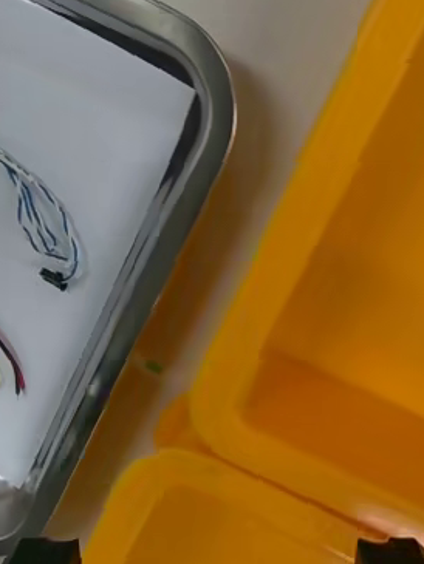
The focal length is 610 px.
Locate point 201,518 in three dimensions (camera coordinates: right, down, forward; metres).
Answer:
(-0.005, 0.115, 0.300)

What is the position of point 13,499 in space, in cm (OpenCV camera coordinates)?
(-9.6, 10.5, 29.9)

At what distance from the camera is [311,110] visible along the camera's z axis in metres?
0.241

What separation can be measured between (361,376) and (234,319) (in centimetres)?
9.4

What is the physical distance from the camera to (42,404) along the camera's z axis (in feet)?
0.963

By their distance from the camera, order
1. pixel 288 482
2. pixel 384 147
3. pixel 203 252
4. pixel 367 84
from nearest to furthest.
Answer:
pixel 367 84, pixel 288 482, pixel 384 147, pixel 203 252

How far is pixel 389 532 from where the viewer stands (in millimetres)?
214

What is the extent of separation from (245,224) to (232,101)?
60 mm

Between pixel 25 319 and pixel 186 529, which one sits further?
pixel 186 529

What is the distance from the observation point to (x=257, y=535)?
0.298 meters

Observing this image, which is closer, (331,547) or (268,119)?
(331,547)

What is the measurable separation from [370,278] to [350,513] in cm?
9.3

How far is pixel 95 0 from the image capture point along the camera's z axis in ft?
0.698

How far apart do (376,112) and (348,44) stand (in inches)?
2.89

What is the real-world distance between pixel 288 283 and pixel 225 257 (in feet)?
0.244

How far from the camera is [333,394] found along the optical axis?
0.844 ft

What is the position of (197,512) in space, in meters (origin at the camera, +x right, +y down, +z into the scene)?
(-0.007, 0.112, 0.300)

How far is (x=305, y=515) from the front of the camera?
21.6 centimetres

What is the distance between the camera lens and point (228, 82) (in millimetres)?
212

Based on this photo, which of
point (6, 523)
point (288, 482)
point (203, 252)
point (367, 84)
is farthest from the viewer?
point (6, 523)

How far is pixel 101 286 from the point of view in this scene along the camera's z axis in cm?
27.2

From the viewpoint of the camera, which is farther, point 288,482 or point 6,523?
point 6,523

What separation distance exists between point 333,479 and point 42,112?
0.183m
